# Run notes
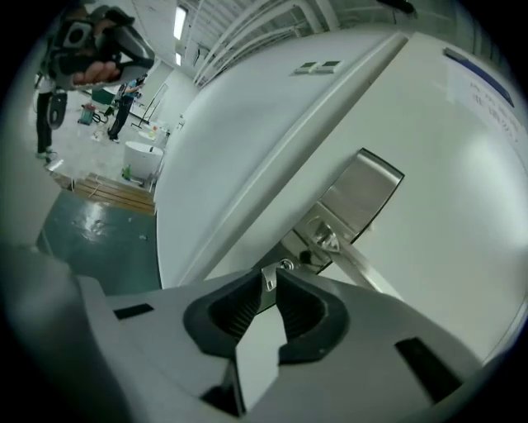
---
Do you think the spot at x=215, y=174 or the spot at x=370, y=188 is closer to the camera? The spot at x=370, y=188
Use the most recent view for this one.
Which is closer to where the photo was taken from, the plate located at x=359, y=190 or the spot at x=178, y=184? The plate located at x=359, y=190
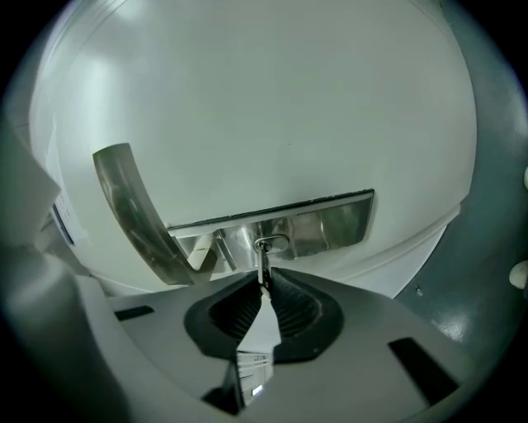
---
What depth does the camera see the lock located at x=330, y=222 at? About 13.3 cm
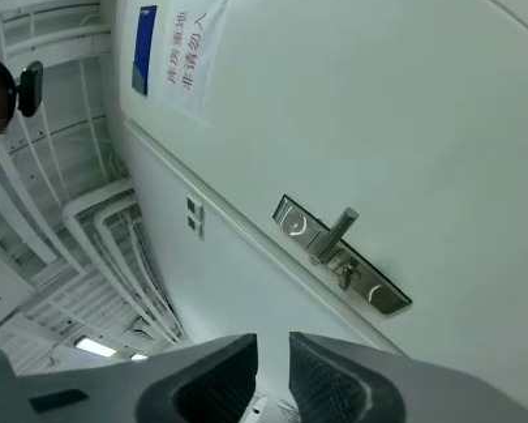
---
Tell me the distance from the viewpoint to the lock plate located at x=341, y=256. About 41.1 cm
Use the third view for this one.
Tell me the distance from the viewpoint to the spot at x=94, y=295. About 202.1 cm
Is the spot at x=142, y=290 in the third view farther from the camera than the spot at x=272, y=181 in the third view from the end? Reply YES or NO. YES
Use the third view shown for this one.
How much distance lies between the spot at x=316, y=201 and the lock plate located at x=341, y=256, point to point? About 13.6 cm
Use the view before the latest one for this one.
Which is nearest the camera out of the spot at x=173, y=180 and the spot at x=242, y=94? The spot at x=242, y=94
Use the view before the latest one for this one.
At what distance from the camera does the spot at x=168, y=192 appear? About 11.2 cm
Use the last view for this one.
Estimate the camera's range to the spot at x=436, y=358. About 33.2 cm
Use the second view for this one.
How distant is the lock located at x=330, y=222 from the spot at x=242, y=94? About 15.3 cm
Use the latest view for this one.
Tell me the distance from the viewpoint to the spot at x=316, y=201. About 40.9 cm
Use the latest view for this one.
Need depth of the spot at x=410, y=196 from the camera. About 28.3 cm
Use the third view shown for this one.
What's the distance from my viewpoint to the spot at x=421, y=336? About 34.7 cm
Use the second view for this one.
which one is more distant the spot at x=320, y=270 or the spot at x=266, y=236 The spot at x=320, y=270
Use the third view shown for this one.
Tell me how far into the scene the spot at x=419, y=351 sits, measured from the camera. About 36.3 cm
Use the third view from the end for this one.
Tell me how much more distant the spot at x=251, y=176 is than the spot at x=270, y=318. About 14.6 cm
